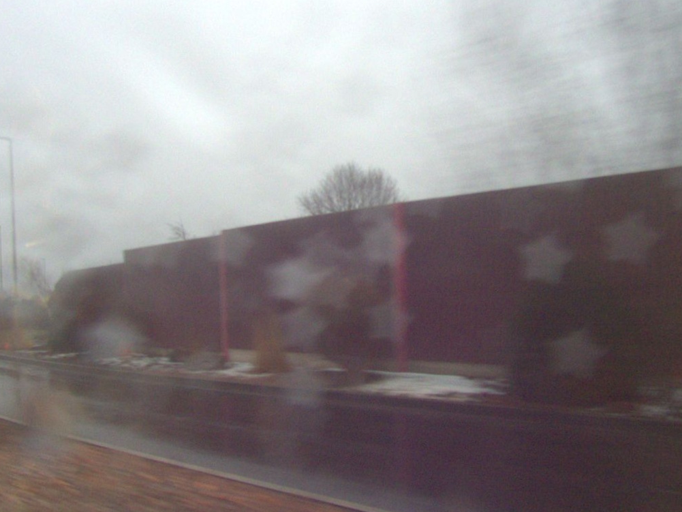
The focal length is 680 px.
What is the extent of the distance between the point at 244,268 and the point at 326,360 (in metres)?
5.17

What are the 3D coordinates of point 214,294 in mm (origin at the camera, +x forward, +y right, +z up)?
(17855, -3318, -983)

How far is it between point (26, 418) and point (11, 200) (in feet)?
60.8

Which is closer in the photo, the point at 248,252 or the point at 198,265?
the point at 248,252

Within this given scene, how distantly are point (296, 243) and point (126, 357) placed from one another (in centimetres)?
814

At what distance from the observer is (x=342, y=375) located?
13262mm

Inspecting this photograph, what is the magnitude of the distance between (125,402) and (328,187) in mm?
43874

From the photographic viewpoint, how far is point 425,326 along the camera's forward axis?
12.8 meters

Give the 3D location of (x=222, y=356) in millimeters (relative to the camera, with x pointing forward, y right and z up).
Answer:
(17651, -3104, -2547)

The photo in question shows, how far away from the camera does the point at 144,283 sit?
68.4ft

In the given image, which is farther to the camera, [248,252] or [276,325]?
[248,252]

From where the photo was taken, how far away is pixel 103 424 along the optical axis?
19.4 meters

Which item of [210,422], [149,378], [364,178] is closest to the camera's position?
[149,378]

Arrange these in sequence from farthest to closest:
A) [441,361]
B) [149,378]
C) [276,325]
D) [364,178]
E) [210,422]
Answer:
[364,178] > [210,422] > [149,378] > [276,325] > [441,361]

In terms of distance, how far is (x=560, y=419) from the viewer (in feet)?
27.6

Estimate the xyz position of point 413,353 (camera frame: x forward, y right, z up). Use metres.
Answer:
(12.97, 1.40, -1.83)

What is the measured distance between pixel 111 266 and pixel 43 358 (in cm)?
359

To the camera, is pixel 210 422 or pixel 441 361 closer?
pixel 441 361

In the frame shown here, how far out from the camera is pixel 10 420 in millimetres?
9519

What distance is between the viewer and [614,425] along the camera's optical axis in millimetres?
7998

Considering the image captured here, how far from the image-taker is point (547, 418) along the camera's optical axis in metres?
8.53

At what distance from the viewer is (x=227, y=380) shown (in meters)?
13.4

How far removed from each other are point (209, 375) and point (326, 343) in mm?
3263
